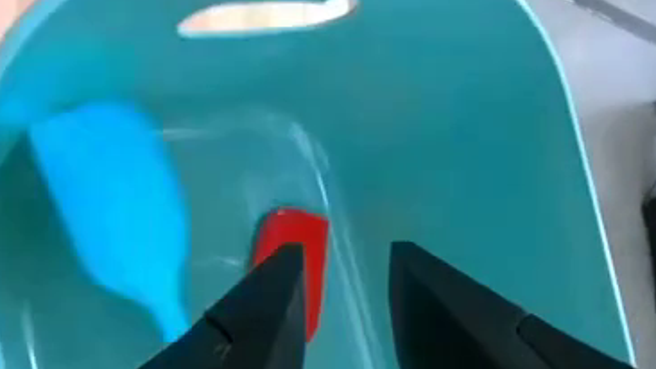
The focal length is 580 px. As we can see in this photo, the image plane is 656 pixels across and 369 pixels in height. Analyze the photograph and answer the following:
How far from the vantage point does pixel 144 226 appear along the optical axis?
0.197 m

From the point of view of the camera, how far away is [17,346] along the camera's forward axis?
18.8 centimetres

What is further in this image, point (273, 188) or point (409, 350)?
point (273, 188)

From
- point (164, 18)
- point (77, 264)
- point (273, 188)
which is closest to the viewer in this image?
point (164, 18)

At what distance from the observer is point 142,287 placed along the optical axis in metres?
0.195

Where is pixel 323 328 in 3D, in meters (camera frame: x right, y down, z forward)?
(-0.002, 0.066, 0.268)

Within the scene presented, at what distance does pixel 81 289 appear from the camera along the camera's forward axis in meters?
0.204

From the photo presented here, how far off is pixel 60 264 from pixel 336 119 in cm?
13.1

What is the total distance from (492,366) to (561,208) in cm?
17.1

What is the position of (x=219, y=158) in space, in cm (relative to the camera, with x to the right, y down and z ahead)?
(-4.6, -1.1, 24.4)

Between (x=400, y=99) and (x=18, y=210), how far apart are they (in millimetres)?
152

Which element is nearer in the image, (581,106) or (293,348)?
(293,348)

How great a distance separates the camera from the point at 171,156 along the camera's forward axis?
0.227 metres

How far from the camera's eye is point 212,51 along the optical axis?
181mm

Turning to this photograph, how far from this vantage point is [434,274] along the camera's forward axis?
91mm

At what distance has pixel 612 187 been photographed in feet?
7.384

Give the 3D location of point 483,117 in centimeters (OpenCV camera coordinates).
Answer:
(6.1, -2.7, 23.4)

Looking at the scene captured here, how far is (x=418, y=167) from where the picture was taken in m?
0.265

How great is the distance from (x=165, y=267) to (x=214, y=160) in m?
0.056

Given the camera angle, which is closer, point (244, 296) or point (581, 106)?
point (244, 296)

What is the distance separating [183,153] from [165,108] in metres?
0.022

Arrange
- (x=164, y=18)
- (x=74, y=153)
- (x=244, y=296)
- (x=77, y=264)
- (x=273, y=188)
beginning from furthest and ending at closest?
(x=273, y=188), (x=77, y=264), (x=74, y=153), (x=164, y=18), (x=244, y=296)
